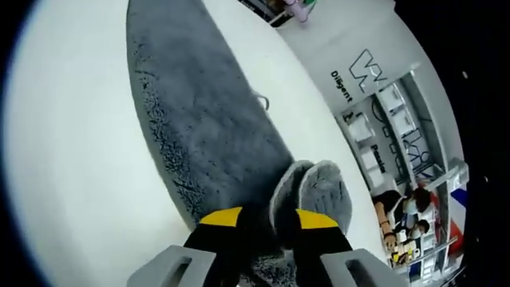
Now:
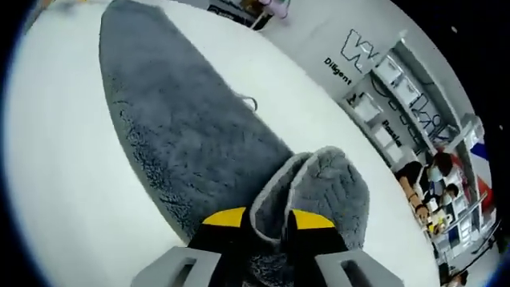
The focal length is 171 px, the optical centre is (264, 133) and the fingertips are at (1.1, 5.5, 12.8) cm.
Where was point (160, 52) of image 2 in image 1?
[188, 30]
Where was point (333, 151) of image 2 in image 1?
[330, 166]
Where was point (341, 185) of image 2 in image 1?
[330, 198]
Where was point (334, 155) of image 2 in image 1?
[331, 170]
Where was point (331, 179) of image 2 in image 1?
[324, 191]
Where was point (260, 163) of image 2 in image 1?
[266, 163]
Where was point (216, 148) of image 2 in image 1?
[230, 142]
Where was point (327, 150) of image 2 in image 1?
[326, 163]
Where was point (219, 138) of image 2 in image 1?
[234, 132]
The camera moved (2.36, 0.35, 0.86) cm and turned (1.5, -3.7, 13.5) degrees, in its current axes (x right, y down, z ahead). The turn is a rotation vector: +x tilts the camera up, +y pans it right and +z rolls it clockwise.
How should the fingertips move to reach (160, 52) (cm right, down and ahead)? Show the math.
Match in image 1: (188, 30)
Lens distortion: too large to triangulate
Estimated depth ≈ 18.4 cm
Right of the camera ≈ -14.3 cm
Down from the camera ≈ -11.2 cm
Offset = (right, down, depth) − fingertips = (-14.3, -11.2, 18.4) − (1.1, 5.5, 12.8) = (-15.4, -16.7, 5.6) cm
Would closing now pinch that exact spot? no
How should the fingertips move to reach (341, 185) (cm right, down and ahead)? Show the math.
Match in image 1: (330, 198)
Lens distortion: too large to triangulate
Estimated depth ≈ 17.5 cm
Right of the camera ≈ 8.8 cm
Down from the camera ≈ 6.0 cm
Offset = (right, down, depth) − fingertips = (8.8, 6.0, 17.5) − (1.1, 5.5, 12.8) = (7.7, 0.5, 4.7) cm
Would closing now pinch that exact spot? no
